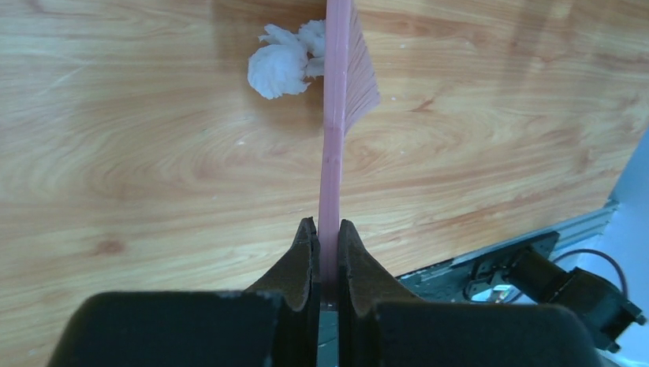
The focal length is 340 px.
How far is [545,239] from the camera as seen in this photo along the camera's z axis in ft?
1.743

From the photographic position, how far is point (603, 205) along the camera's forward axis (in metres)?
0.611

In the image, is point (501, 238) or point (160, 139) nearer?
point (160, 139)

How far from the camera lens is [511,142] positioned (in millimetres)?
381

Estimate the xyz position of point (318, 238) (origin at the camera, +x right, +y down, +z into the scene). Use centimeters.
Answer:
(-0.2, 1.8, 11.2)

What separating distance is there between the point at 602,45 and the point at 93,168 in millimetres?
508

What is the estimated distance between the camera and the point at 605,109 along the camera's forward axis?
0.449 meters

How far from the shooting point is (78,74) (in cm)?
17.6

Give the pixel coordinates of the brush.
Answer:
[333, 150]

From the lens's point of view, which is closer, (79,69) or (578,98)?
(79,69)

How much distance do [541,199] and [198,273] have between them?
467 millimetres

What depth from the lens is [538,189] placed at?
465mm

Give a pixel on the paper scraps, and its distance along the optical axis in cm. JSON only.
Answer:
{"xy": [285, 62], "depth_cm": 20.4}

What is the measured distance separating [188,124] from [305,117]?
0.262ft

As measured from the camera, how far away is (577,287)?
1.386ft

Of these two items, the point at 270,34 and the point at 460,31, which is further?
the point at 460,31

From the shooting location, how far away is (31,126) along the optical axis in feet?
0.582

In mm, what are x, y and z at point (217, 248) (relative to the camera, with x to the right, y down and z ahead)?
(-83, 50, 264)

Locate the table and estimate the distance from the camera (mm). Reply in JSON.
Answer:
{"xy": [135, 166], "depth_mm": 209}

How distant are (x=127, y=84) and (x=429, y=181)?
272 mm
